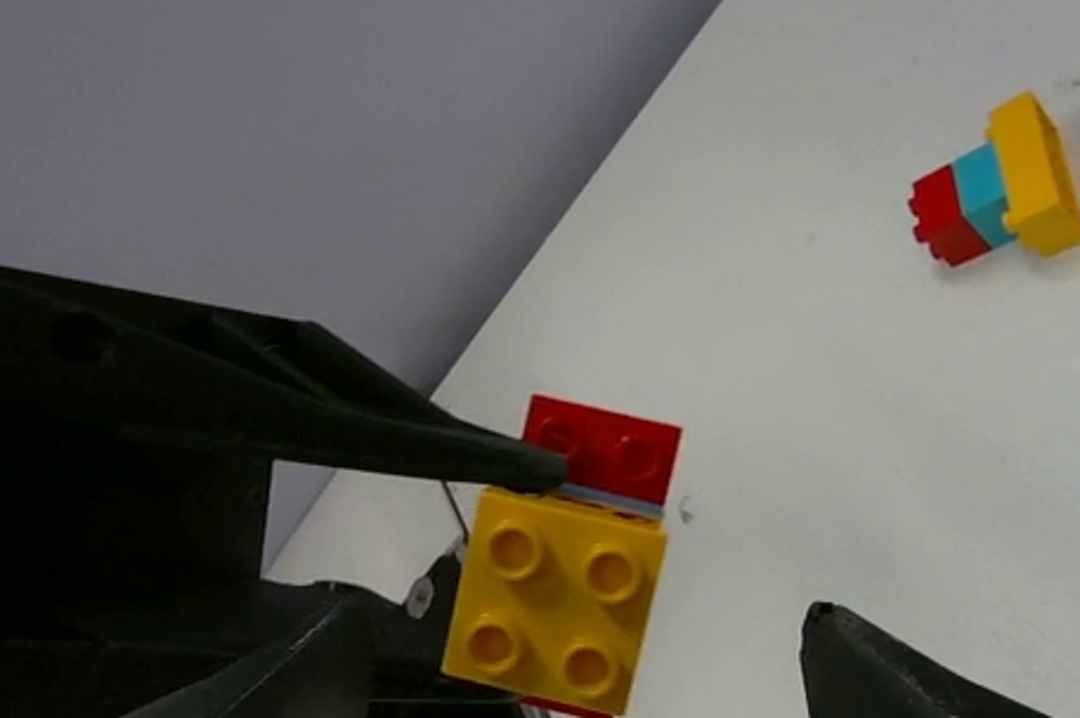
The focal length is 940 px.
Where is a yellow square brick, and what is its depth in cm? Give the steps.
Pixel: (561, 572)
Edges: (463, 576), (647, 620)
Apparent size = √((647 − 463)² + (620 − 576)²) = 189 px
True size ≈ 3.1 cm
Distance = focal length × true size / apparent size = 940 × 3.1 / 189 = 15.4 cm
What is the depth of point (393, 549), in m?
0.70
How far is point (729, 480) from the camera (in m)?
0.49
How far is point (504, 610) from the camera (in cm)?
15.1
